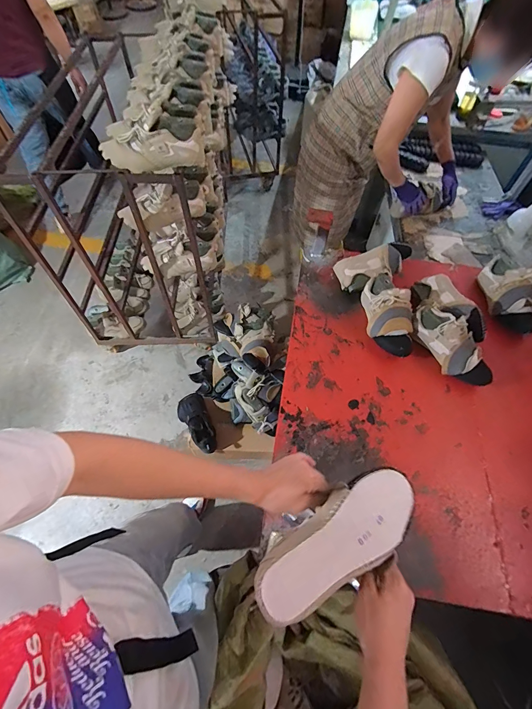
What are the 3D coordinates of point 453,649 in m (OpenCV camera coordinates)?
(0.669, 1.051, 1.174)

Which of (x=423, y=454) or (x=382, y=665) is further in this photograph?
(x=423, y=454)

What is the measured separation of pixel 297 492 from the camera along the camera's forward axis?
488 mm

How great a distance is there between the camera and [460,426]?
0.85m

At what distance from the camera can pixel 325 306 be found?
3.516 ft

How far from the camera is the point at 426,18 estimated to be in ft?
3.14

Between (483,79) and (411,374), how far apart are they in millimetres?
1008

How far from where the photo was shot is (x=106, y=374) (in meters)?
1.76

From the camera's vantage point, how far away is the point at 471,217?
148.4 cm

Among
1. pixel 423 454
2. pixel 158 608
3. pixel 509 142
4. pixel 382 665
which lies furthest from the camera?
pixel 509 142

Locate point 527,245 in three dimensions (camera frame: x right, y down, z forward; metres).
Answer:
(1.036, -0.432, 1.307)

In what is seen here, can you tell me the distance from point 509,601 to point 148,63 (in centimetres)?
195.3

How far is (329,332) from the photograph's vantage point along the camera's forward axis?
101.0cm

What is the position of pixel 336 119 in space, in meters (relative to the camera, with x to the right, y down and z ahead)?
(0.264, -0.885, 1.240)

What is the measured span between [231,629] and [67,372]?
5.034 feet

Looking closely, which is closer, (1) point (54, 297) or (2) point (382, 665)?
(2) point (382, 665)

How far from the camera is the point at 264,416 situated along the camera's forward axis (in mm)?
1288

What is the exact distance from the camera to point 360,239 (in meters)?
2.24

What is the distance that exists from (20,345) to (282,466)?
189.7cm

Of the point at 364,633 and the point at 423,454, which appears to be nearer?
the point at 364,633

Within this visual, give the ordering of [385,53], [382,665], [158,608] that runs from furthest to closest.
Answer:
[385,53]
[158,608]
[382,665]

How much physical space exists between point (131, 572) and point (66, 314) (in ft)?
5.61

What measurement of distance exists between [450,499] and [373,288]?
601 mm
